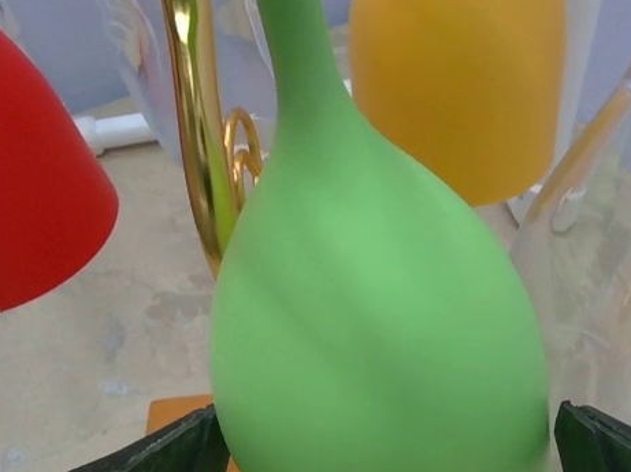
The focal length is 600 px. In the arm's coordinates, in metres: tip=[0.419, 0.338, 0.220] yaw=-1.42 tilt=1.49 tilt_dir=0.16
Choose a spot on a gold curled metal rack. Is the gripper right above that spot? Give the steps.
Gold curled metal rack: pixel (219, 166)
Spot straight below the gripper: (395, 399)
Error right in the image ≈ -0.039 m
Error up in the image ≈ 0.035 m
Image right, in the arm's axes = (cos(yaw), sin(yaw)) = (cos(-1.42), sin(-1.42)) = (0.150, -0.989)
Image up, in the arm's axes = (-sin(yaw), cos(yaw)) = (0.989, 0.150)
Move = error right · image right + error up · image up = -0.039 · (0.150, -0.989) + 0.035 · (0.989, 0.150) = (0.029, 0.044) m
New position = tip + move = (0.419, 0.338) + (0.029, 0.044) = (0.448, 0.382) m
Length of the move = √(0.029² + 0.044²) = 0.053 m
Lined up (within 0.02 m)? 0.053 ≥ 0.02, so no
